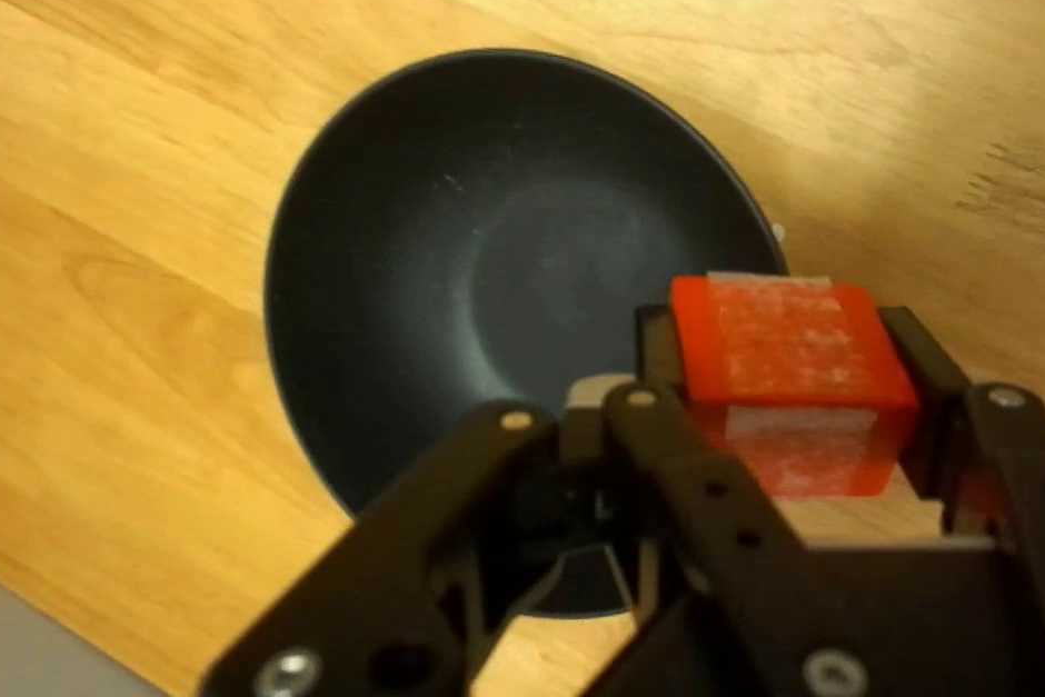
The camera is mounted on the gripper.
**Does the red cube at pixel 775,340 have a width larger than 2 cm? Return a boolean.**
true

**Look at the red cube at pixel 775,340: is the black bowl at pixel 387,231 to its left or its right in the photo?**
left

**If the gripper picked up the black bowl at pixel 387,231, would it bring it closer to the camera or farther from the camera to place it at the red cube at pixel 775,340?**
closer

